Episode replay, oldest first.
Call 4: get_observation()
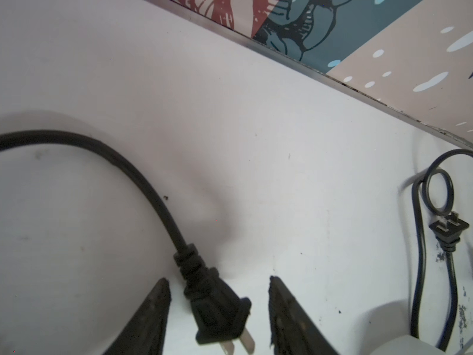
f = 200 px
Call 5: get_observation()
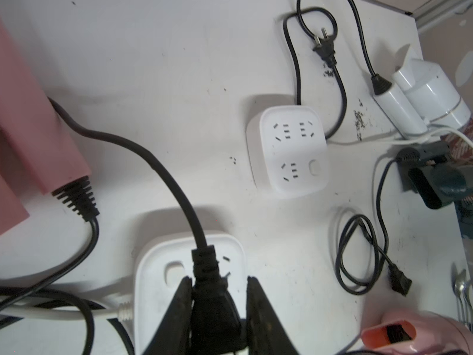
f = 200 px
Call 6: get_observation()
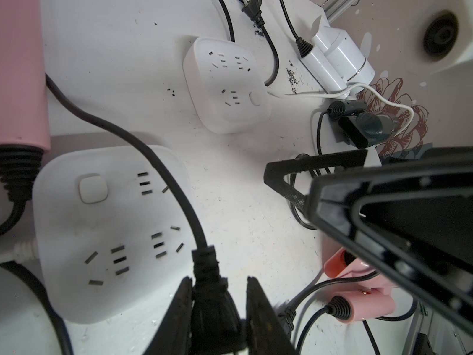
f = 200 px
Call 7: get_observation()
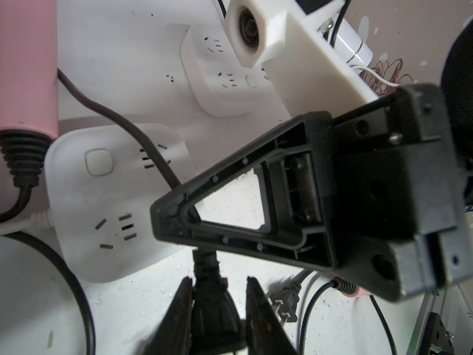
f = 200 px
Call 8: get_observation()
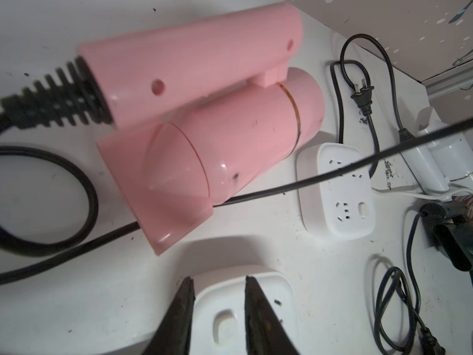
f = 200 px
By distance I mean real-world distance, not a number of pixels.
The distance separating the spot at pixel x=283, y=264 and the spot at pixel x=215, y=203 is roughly 11.9 centimetres.
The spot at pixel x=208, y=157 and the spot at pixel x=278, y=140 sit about 5.1 centimetres from each other.
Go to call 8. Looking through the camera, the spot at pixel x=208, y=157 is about 10.5 centimetres away.
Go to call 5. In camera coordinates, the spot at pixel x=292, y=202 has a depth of 26.3 centimetres.
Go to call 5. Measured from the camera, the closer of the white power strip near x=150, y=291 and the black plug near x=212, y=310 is the black plug.
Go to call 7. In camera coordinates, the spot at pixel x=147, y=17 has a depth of 21.4 centimetres.
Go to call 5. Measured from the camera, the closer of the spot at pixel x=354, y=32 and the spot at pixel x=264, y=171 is the spot at pixel x=264, y=171.
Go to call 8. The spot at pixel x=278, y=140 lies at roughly 13.2 centimetres from the camera.
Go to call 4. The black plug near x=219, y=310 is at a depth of 8.8 centimetres.
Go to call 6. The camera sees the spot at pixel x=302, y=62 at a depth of 40.3 centimetres.
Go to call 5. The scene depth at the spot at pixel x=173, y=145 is 19.4 centimetres.
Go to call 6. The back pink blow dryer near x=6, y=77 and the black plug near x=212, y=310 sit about 16.5 centimetres from each other.
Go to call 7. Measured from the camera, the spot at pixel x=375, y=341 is 30.6 centimetres away.
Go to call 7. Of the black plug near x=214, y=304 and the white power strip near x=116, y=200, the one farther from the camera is the white power strip.
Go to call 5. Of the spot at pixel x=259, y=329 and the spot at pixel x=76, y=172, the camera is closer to the spot at pixel x=259, y=329.
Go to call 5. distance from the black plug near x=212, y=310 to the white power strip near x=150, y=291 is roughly 9.1 centimetres
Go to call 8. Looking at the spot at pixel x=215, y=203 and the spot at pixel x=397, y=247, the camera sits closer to the spot at pixel x=215, y=203.
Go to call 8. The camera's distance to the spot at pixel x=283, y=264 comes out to 20.2 centimetres.
